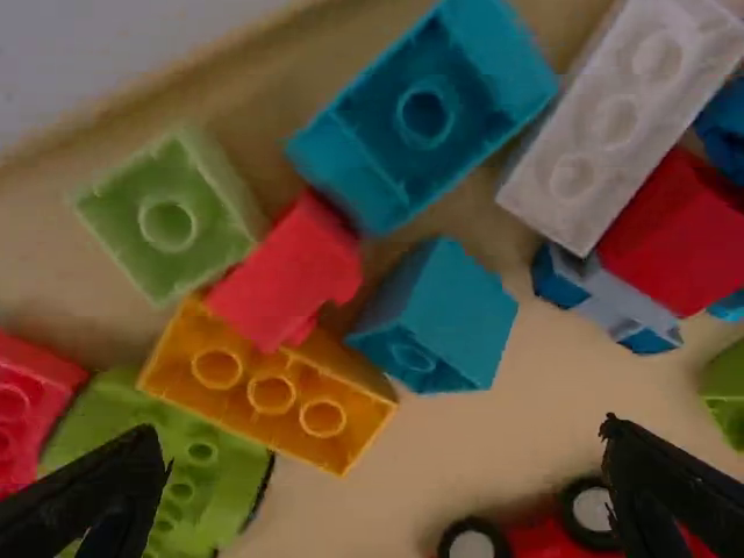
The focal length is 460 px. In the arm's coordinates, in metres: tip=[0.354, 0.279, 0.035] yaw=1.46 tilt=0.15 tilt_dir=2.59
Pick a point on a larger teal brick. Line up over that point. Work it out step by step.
Larger teal brick: at (422, 113)
Going straight down, the gripper lands at: (375, 362)
Error right in the image ≈ 0.011 m
Error up in the image ≈ 0.067 m
Image right, in the arm's axes = (cos(yaw), sin(yaw)) = (cos(1.46), sin(1.46)) = (0.111, 0.994)
Image up, in the arm's axes = (-sin(yaw), cos(yaw)) = (-0.994, 0.111)
Move = error right · image right + error up · image up = 0.011 · (0.111, 0.994) + 0.067 · (-0.994, 0.111) = (-0.065, 0.018) m
Target = tip + move = (0.354, 0.279) + (-0.065, 0.018) = (0.289, 0.297) m
Distance to move = √((-0.065)² + 0.018²) = 0.067 m
Lined up already (within 0.02 m)? 0.067 ≥ 0.02, so no
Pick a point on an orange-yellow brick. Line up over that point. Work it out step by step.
Orange-yellow brick: at (272, 398)
Going straight down, the gripper lands at: (375, 362)
Error right in the image ≈ -0.029 m
Error up in the image ≈ -0.008 m
Image right, in the arm's axes = (cos(yaw), sin(yaw)) = (cos(1.46), sin(1.46)) = (0.111, 0.994)
Image up, in the arm's axes = (-sin(yaw), cos(yaw)) = (-0.994, 0.111)
Move = error right · image right + error up · image up = -0.029 · (0.111, 0.994) + (-0.008) · (-0.994, 0.111) = (0.005, -0.030) m
Target = tip + move = (0.354, 0.279) + (0.005, -0.030) = (0.359, 0.249) m
Distance to move = √(0.005² + (-0.030)²) = 0.030 m
Lined up already (within 0.02 m)? 0.030 ≥ 0.02, so no
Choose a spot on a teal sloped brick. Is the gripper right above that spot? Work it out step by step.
Teal sloped brick: at (436, 316)
Going straight down, the gripper lands at: (375, 362)
Error right in the image ≈ 0.015 m
Error up in the image ≈ 0.019 m
Image right, in the arm's axes = (cos(yaw), sin(yaw)) = (cos(1.46), sin(1.46)) = (0.111, 0.994)
Image up, in the arm's axes = (-sin(yaw), cos(yaw)) = (-0.994, 0.111)
Move = error right · image right + error up · image up = 0.015 · (0.111, 0.994) + 0.019 · (-0.994, 0.111) = (-0.017, 0.017) m
Target = tip + move = (0.354, 0.279) + (-0.017, 0.017) = (0.337, 0.296) m
Distance to move = √((-0.017)² + 0.017²) = 0.024 m
Lined up (within 0.02 m)? 0.024 ≥ 0.02, so no
